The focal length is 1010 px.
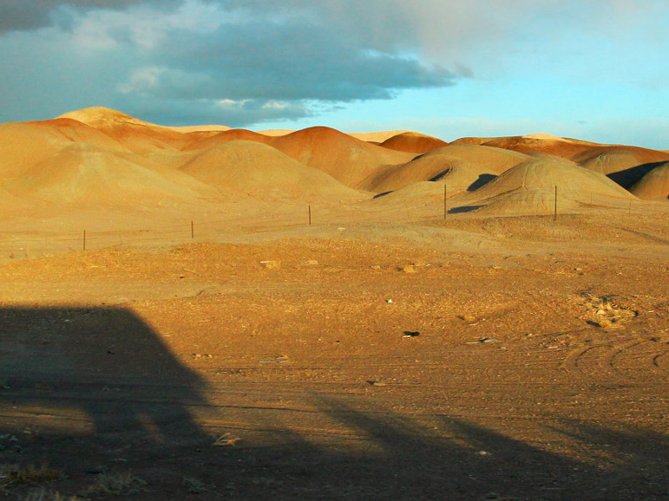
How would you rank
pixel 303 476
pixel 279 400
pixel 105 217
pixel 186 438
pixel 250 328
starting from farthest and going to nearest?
pixel 105 217, pixel 250 328, pixel 279 400, pixel 186 438, pixel 303 476

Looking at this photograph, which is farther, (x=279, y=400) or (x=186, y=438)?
(x=279, y=400)

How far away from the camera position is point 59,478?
31.5 ft

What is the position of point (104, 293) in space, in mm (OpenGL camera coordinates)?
(-5638, -1055, -25270)

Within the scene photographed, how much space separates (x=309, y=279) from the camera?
27.4m

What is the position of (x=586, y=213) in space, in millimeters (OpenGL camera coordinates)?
(13810, 2013, -54712)

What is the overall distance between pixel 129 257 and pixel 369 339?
47.7 feet

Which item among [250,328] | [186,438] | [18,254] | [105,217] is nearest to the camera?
[186,438]

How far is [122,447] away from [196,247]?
22.8 meters

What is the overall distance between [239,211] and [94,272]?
150ft

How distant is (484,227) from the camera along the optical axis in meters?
46.1

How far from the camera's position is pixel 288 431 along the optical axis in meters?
11.9

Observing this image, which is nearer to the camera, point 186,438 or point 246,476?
point 246,476

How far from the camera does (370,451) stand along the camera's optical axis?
10768 mm

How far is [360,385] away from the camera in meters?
15.0

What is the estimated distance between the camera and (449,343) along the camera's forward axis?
1850 centimetres

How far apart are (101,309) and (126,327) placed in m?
2.12

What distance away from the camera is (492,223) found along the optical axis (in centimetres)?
4890

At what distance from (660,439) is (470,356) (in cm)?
634

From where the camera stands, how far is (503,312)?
21174mm

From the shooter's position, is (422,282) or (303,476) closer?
(303,476)

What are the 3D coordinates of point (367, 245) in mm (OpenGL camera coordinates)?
(1153, 163, -34490)

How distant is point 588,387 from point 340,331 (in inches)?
256
